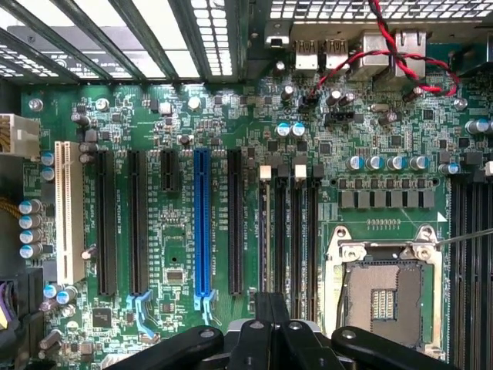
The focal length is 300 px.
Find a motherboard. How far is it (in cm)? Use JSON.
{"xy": [180, 200], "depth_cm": 19.5}
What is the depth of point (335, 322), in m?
0.195
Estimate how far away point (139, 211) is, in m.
0.187
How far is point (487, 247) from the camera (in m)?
0.196
